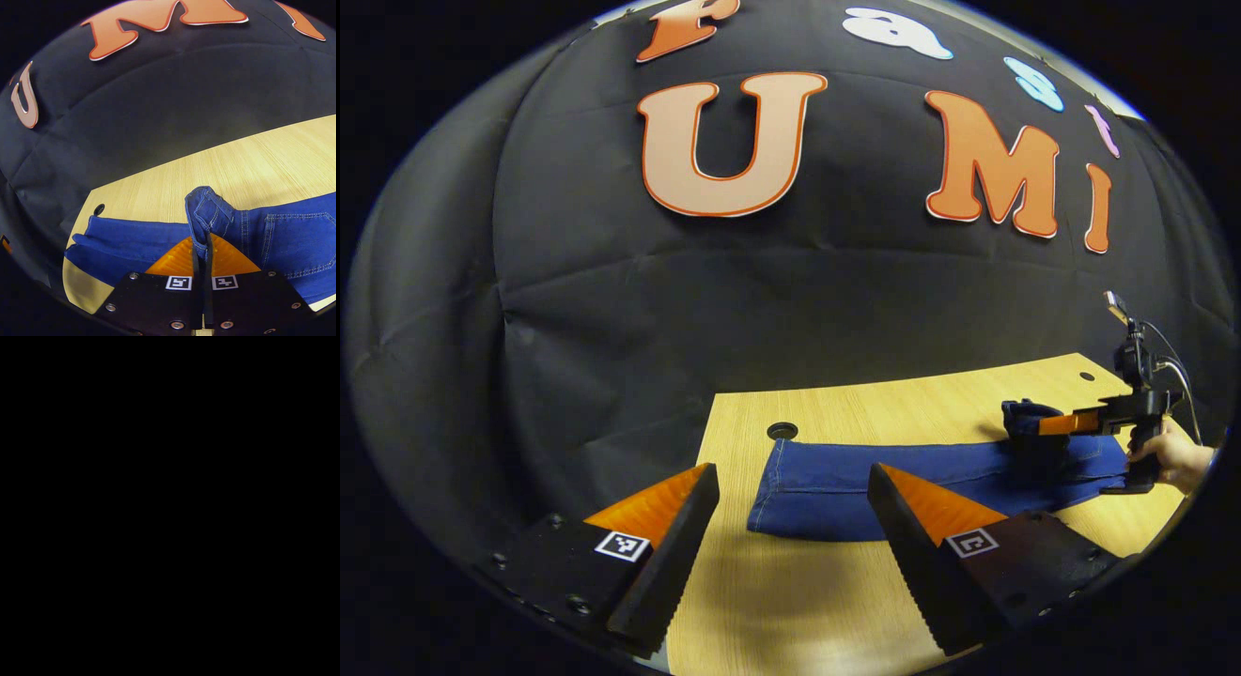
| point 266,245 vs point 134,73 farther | Point 134,73. |
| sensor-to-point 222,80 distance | 27.1 cm. |
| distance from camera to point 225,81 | 27.4 cm. |
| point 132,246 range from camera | 26.0 cm. |
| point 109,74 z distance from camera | 26.5 cm. |
